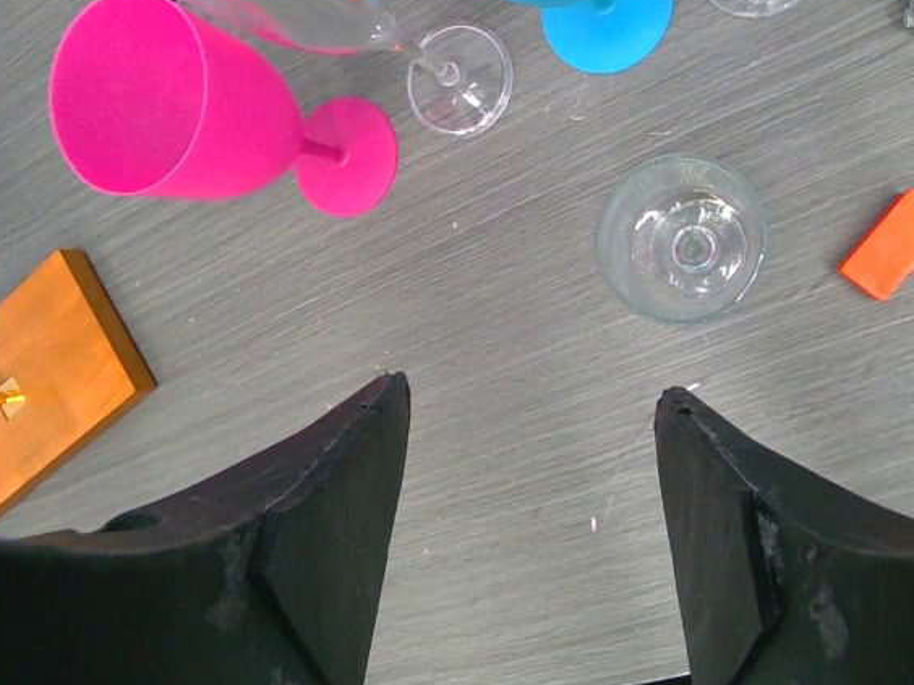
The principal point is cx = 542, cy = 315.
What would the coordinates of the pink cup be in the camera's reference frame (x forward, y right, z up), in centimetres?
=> (33.4, -17.5, 9.5)
